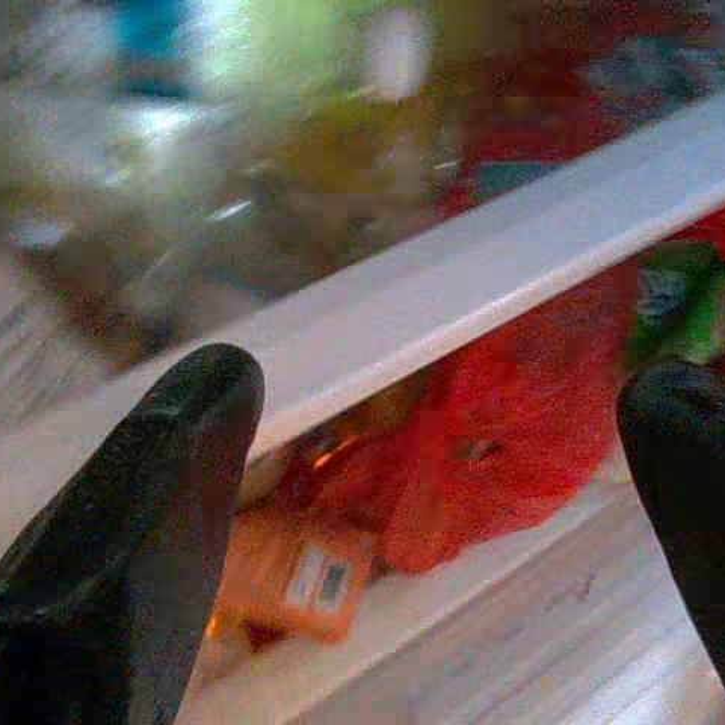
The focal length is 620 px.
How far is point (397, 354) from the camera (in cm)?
13.2
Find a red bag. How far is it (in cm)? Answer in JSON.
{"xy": [511, 429], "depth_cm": 27.0}
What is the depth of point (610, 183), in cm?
15.9
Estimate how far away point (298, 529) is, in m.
0.28
